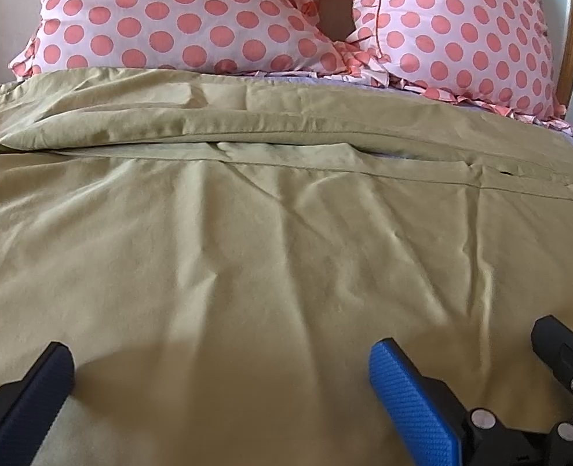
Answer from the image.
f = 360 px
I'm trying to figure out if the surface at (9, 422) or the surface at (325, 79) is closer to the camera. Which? the surface at (9, 422)
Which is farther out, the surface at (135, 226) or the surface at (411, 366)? the surface at (135, 226)
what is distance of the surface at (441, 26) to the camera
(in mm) 412 millimeters
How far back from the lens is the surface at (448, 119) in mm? 341 millimeters
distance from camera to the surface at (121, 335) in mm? 115 millimeters
